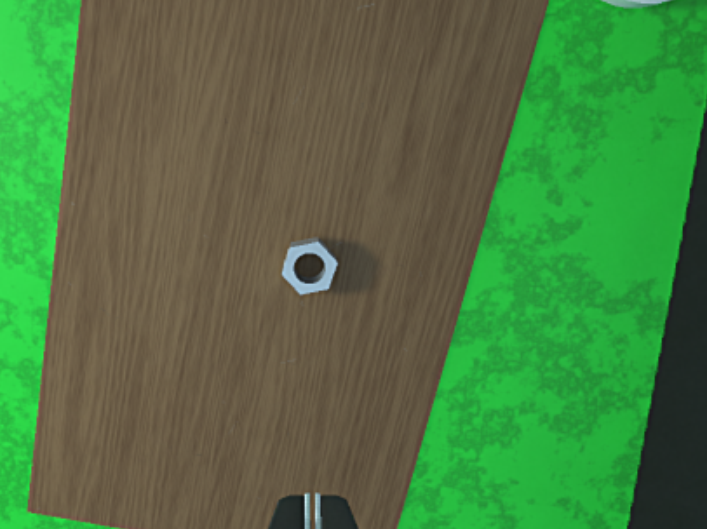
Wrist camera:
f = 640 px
Compute the depth of the spot at (x=96, y=455) in camera coordinates.
45.1 cm
the spot at (x=377, y=508) vs the spot at (x=21, y=93), which is further away
the spot at (x=377, y=508)
What distance is the nut at (x=309, y=282) from the camera at?
41.9 cm
From the camera, how far is the spot at (x=7, y=423)?
44.1 cm
